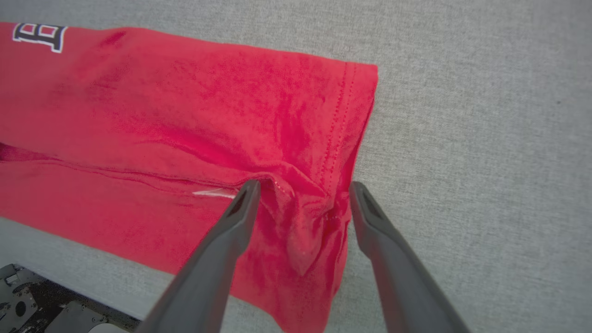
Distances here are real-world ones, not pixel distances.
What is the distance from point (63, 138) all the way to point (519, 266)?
29.0 centimetres

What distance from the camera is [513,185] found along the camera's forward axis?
0.122 m

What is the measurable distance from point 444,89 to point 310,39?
89 mm

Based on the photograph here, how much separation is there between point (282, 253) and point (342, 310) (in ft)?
0.158

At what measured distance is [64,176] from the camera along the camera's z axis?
153mm

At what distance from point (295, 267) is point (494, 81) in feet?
0.527

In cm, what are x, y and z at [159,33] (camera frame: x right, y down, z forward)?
(-8.4, -8.3, 13.9)

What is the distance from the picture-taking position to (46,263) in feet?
0.525

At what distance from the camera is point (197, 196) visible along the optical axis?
0.452 feet

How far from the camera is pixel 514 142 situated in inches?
4.93

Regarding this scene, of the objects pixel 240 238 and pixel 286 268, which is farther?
pixel 286 268

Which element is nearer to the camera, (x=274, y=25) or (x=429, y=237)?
(x=429, y=237)

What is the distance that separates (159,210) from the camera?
0.466ft

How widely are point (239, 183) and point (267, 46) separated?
9.4 centimetres

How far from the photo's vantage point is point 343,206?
4.88 inches

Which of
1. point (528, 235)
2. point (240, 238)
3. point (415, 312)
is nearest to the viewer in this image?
point (415, 312)

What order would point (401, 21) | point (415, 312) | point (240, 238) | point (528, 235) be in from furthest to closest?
point (401, 21), point (528, 235), point (240, 238), point (415, 312)

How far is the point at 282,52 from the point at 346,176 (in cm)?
8.1

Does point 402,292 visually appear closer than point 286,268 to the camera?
Yes

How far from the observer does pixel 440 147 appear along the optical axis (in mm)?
129

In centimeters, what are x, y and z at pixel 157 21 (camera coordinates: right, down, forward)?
(-10.1, -10.8, 16.4)

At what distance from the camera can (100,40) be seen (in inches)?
5.70

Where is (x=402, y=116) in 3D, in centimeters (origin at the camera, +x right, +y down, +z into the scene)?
(6.4, -3.0, 13.4)
